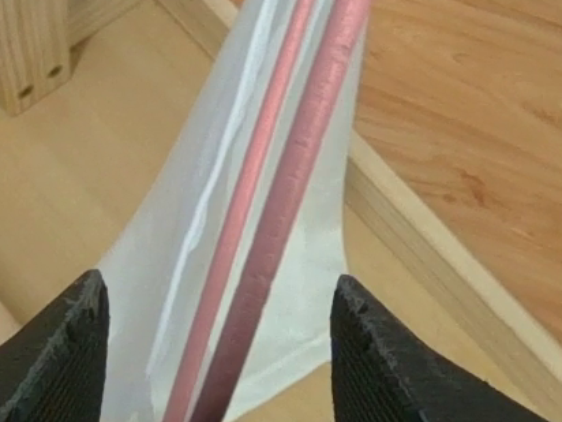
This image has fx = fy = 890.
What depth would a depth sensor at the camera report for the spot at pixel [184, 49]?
~0.582 m
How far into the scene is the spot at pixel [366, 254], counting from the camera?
~0.561 m
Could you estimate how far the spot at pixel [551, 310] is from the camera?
~0.580 m
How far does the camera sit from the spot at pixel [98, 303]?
~0.133 m
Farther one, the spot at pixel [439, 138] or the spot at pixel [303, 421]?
the spot at pixel [439, 138]
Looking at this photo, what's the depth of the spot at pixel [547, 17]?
~0.655 m
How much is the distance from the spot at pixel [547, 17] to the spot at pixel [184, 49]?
~0.270 m
